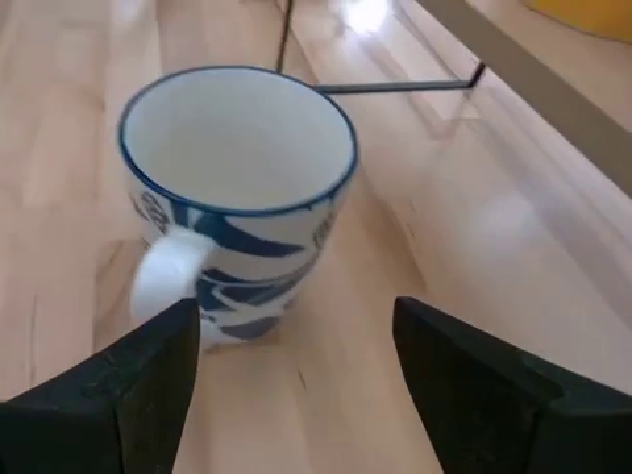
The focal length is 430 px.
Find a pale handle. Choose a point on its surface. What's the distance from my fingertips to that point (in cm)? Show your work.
Where the fingertips would meet: pixel (303, 314), depth ~ 10.9 cm
Pale handle: pixel (178, 254), depth ~ 13.0 cm
Ahead = object depth - fingertip depth = 13.0 - 10.9 = 2.1 cm
Right of the fingertips ~ -3.5 cm
Down from the fingertips ~ -1.4 cm
Distance = sqrt(ahead**2 + right**2 + down**2) = sqrt(2.1**2 + (-3.5)**2 + (-1.4)**2) = 4.3 cm
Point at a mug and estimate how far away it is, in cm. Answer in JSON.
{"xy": [240, 144], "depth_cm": 18.7}
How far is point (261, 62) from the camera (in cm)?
40.2
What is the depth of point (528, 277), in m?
0.27
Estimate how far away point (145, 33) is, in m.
0.42
